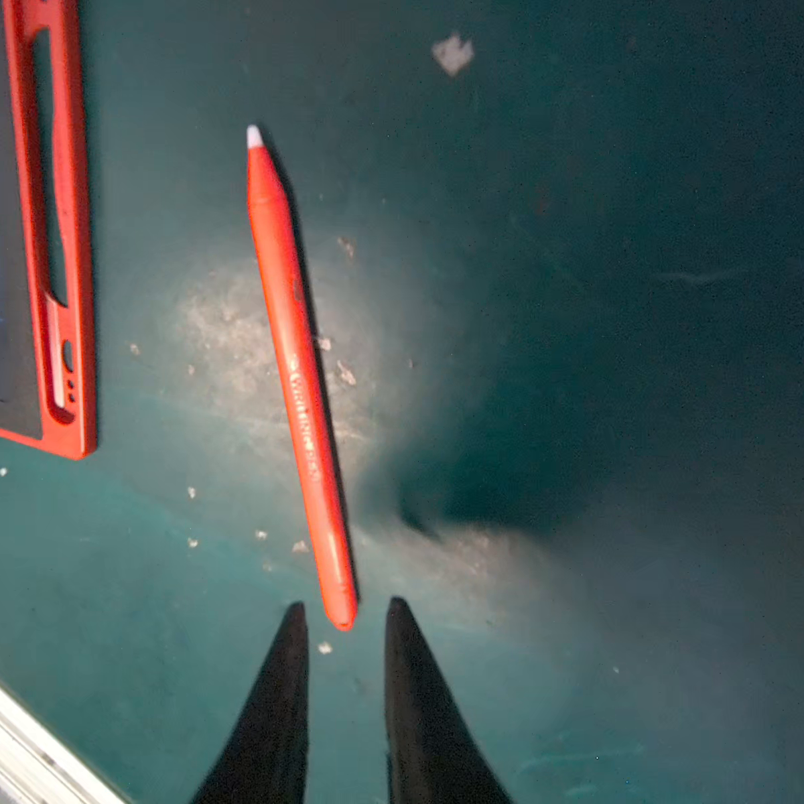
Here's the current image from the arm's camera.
[request] lateral/vertical alignment correction for the red stylus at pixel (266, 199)
Give it in m. Answer in a sentence.
[reply] Aligning the claw with the red stylus in the tool frame takes 0.016 meters left and 0.077 meters up.
[request] What's the forward offset of the red stylus from the fingertips along the tool axis in m? Answer in a sentence.
[reply] The red stylus lies ahead of the gripper tips, along the gripper axis, by 0.038 meters.
